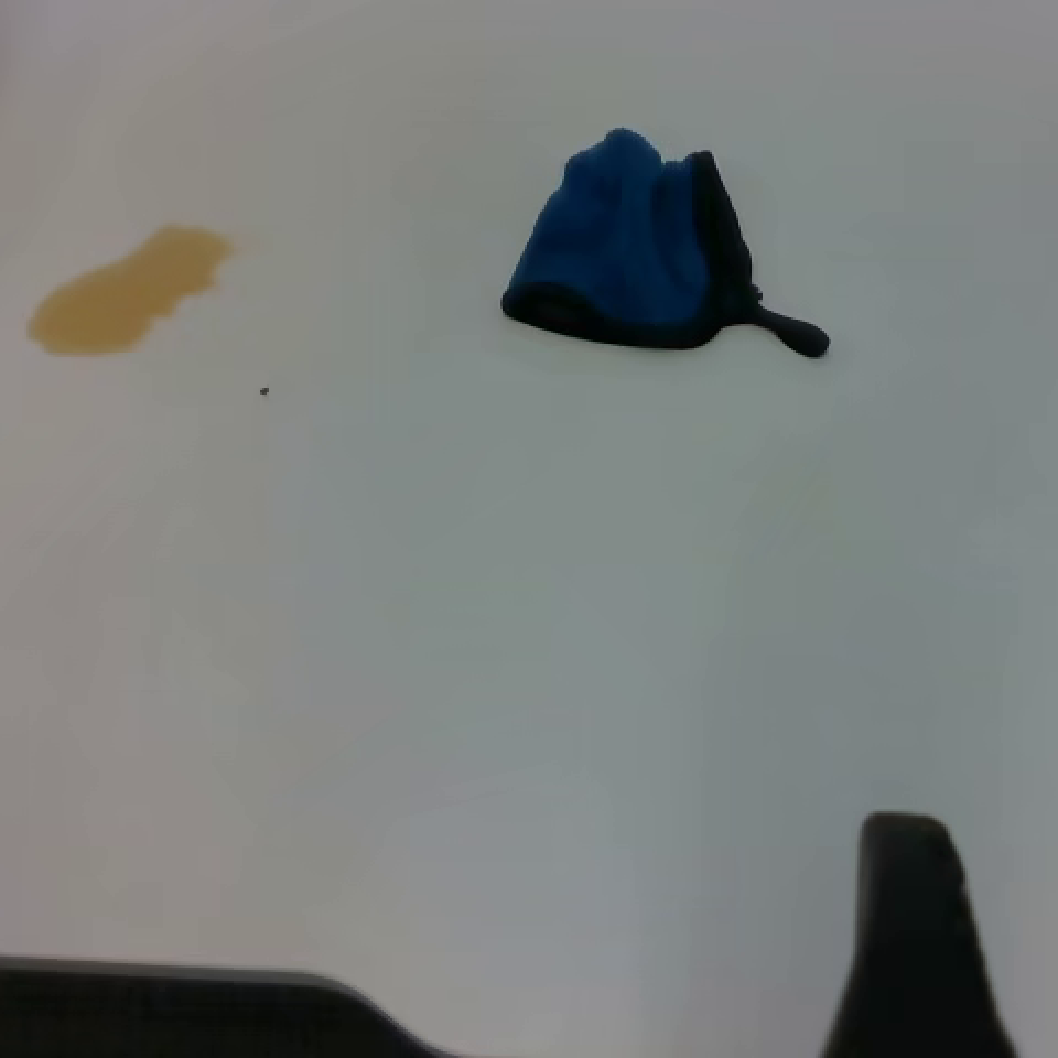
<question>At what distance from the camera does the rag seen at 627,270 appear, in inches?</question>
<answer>24 in</answer>
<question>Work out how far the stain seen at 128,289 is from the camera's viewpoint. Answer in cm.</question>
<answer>62 cm</answer>
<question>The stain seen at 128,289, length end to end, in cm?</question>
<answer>10 cm</answer>
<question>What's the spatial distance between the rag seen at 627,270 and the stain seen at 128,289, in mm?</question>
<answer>227 mm</answer>
